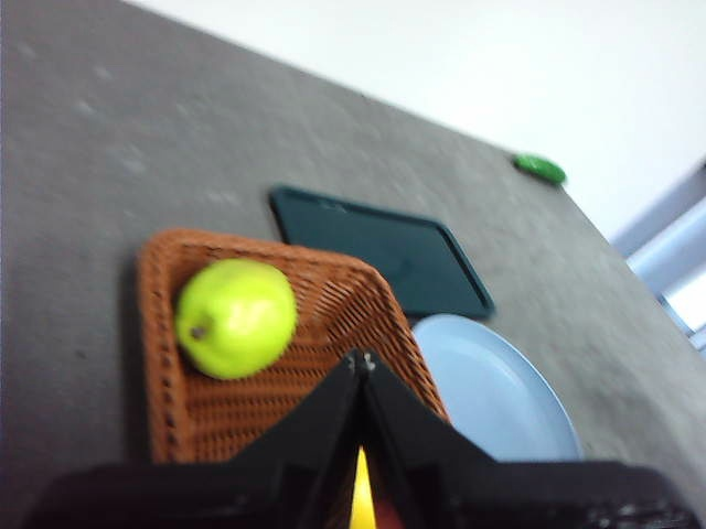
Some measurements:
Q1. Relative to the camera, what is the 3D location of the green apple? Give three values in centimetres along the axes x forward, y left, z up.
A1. (28.6, 7.1, -2.4)

